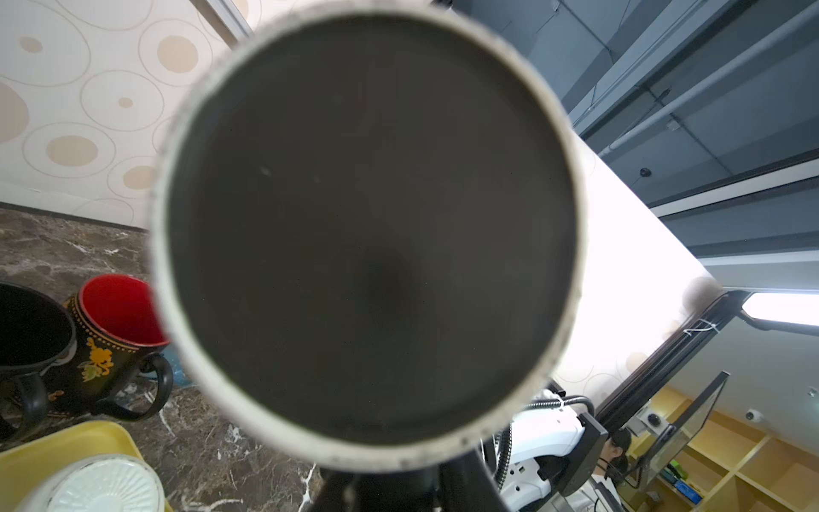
My fingers vs the yellow tray seen at x=98, y=434: how far apart, left to right?
(1) left: 340 mm
(2) right: 340 mm
(1) left: 340 mm
Tell me how much farther the gripper must advance to line up with the yellow tray seen at x=98, y=434.
(1) 144 mm
(2) 97 mm
(1) 144 mm
vertical gripper-frame offset to the yellow tray seen at x=98, y=434?
(1) up: 220 mm
(2) down: 220 mm
(2) down: 220 mm
